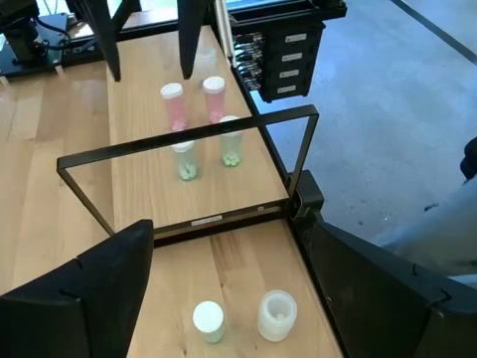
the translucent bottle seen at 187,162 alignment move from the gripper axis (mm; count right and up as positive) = -33, -59
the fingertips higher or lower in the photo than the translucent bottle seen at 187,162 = lower
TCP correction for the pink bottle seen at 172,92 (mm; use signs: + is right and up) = -51, 23
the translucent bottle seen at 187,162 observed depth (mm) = 402
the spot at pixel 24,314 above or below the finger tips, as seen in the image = below
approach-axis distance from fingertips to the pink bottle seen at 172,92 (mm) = 310
